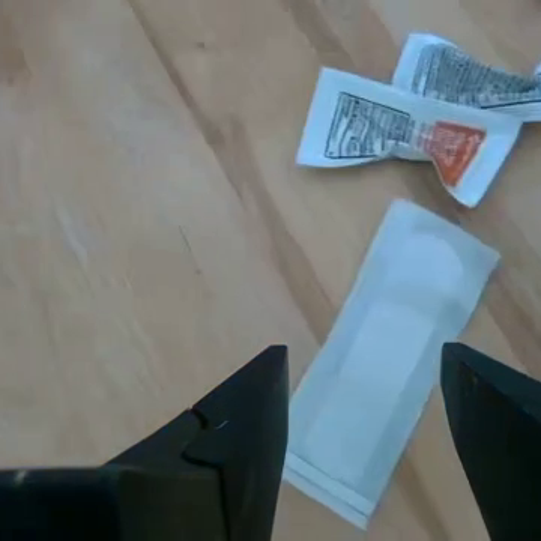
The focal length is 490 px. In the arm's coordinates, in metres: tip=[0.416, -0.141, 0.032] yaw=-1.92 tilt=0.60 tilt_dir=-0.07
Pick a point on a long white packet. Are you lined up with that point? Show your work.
Long white packet: pixel (370, 376)
Going straight down, the gripper lands at: (374, 366)
Offset right in the picture ≈ -0.001 m
Offset up in the picture ≈ -0.003 m
Picture right, in the arm's axes = (cos(yaw), sin(yaw)) = (cos(-1.92), sin(-1.92)) = (-0.342, -0.940)
Picture up, in the arm's axes = (-sin(yaw), cos(yaw)) = (0.940, -0.342)
Move = offset right · picture right + offset up · picture up = -0.001 · (-0.342, -0.940) + (-0.003) · (0.940, -0.342) = (-0.002, 0.002) m
Goal = tip + move = (0.416, -0.141) + (-0.002, 0.002) = (0.414, -0.139) m
Length of the move = √((-0.002)² + 0.002²) = 0.003 m
Lined up (within 0.02 m)? 0.003 < 0.02, so yes
